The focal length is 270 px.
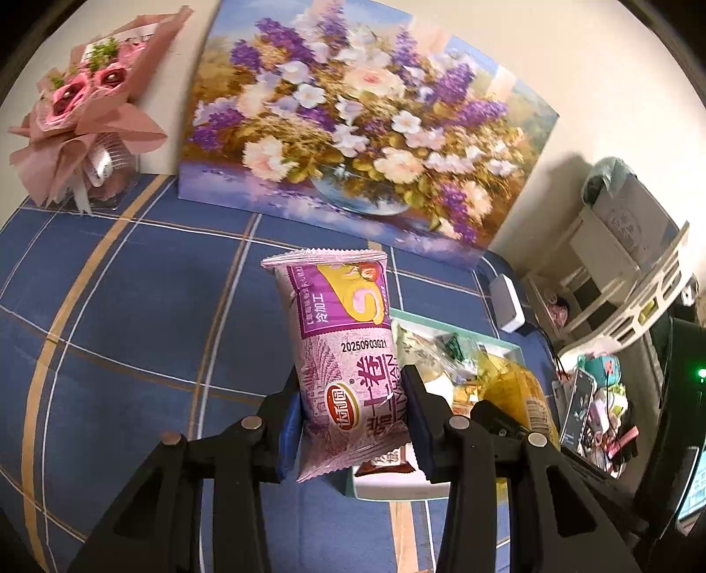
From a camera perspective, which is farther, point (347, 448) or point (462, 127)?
point (462, 127)

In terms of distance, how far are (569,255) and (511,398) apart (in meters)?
0.826

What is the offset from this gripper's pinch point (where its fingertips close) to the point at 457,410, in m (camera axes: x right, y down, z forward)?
(0.115, 0.083, 0.132)

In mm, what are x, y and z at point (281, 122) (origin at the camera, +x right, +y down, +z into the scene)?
(-104, -266, 326)

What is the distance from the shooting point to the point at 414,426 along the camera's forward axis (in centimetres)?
8.8

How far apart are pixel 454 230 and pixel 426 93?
25.7cm

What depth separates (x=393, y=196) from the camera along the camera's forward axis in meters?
0.422

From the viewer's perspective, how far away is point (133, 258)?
11.27 inches

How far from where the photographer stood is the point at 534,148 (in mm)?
354

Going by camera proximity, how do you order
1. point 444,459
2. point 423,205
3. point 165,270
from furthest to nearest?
point 423,205, point 165,270, point 444,459

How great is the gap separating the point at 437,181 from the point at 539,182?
307mm

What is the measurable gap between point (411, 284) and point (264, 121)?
0.352m

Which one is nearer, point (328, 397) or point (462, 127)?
point (328, 397)

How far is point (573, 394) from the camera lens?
1.193 ft

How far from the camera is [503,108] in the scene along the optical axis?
1.016ft

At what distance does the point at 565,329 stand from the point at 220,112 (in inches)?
33.00

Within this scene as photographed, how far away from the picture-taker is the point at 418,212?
443 mm

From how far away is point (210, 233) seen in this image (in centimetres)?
36.1

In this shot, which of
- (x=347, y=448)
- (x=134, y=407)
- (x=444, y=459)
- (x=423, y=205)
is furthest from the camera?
(x=423, y=205)

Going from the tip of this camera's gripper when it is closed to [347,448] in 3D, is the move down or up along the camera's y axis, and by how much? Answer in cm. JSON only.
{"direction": "down", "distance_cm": 2.0}

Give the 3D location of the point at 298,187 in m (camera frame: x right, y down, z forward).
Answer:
(-0.086, -0.184, 0.399)

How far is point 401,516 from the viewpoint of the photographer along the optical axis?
0.717 feet

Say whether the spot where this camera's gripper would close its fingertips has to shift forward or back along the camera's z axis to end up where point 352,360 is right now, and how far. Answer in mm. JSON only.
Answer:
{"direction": "back", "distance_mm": 33}

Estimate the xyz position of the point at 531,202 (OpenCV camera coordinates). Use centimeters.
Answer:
(43.2, -23.9, 51.4)

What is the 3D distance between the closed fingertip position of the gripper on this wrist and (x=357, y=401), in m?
0.037

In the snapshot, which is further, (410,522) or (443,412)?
(410,522)

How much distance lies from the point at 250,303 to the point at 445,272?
0.362 metres
